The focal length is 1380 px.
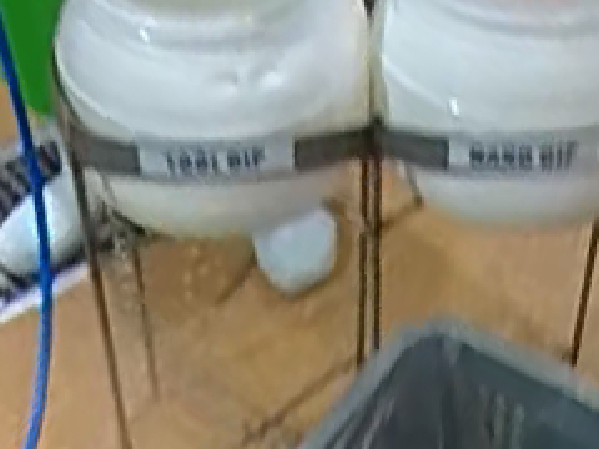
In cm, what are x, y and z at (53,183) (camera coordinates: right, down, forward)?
(-24.9, -4.2, 142.1)

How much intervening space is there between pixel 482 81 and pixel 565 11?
81 mm

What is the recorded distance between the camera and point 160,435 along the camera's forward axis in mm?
1475

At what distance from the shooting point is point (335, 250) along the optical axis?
4.977 ft

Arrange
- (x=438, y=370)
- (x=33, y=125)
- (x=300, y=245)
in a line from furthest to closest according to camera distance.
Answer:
(x=300, y=245) > (x=33, y=125) > (x=438, y=370)

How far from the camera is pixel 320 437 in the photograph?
991 millimetres

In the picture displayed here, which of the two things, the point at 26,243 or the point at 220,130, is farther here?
the point at 26,243

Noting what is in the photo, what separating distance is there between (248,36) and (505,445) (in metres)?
0.37

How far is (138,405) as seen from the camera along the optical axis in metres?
1.49

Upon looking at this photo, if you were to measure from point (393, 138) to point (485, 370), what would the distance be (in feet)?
0.63

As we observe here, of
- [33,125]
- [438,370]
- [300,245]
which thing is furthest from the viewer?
[300,245]

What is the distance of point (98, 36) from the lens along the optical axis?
1.02 metres

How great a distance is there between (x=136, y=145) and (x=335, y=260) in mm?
503

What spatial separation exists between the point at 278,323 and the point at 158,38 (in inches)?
22.40

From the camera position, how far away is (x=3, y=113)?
176.7 centimetres

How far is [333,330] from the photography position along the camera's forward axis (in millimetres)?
1519

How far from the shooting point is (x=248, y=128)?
102.7 centimetres

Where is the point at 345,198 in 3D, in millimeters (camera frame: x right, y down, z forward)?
(44, -25, 1310)

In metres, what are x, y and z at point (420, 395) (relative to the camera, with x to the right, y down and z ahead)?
(0.089, 0.125, 1.015)

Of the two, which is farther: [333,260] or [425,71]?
[333,260]

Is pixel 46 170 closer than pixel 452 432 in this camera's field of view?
No

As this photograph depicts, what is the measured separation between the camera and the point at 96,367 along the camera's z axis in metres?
1.45

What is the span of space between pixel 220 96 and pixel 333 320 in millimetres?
557
